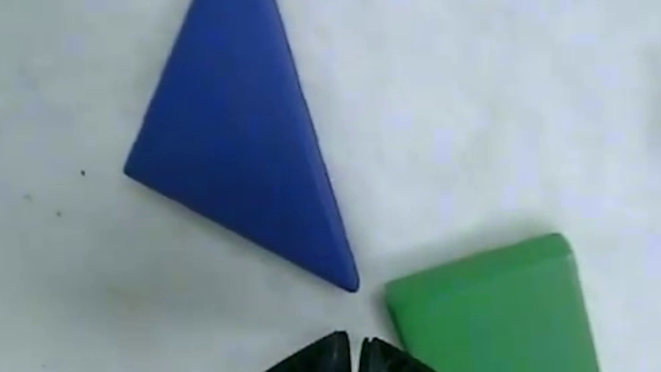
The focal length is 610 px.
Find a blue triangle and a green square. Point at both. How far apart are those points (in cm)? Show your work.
Blue triangle: pixel (238, 137), depth ≈ 10.4 cm
Green square: pixel (500, 328), depth ≈ 11.5 cm
Gap in the image plane ≈ 5.8 cm
Depth gap = 11.5 - 10.4 = 1.1 cm
Straight-line distance = sqrt(gap in the image plane^2 + depth gap^2) = sqrt(5.8^2 + 1.1^2) = 5.9 cm
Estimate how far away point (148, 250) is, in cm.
12.2
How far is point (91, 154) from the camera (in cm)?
11.5
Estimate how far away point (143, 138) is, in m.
0.105
